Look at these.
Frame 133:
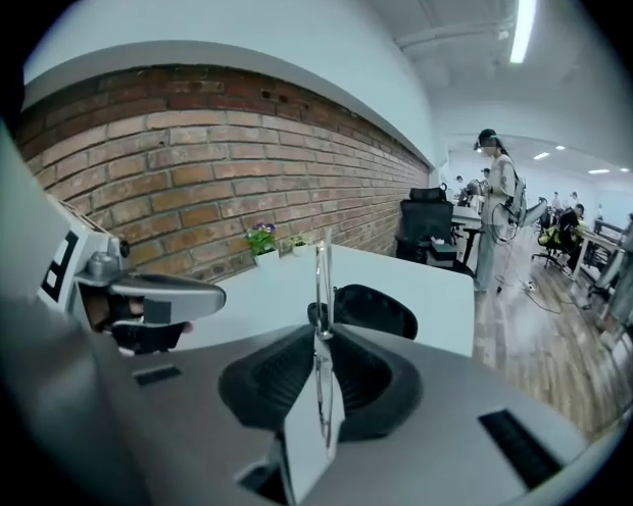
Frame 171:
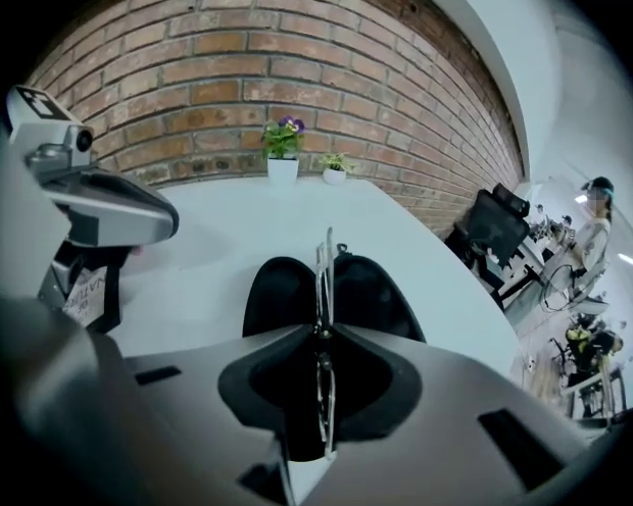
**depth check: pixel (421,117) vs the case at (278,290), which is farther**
Pixel (421,117)

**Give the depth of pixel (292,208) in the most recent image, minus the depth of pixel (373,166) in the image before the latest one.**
-25.8 inches

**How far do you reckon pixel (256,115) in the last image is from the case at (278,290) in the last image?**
15.4 inches

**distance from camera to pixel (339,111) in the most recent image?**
12.4 inches

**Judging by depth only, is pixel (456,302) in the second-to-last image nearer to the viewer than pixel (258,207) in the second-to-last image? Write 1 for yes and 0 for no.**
1

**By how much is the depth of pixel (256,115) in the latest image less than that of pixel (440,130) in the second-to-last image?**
61.8 inches

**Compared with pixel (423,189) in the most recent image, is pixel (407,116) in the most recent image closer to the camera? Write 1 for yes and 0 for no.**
1

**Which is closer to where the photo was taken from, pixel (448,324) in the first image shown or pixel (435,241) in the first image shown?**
Pixel (448,324) in the first image shown

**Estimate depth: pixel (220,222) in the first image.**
16.8 inches

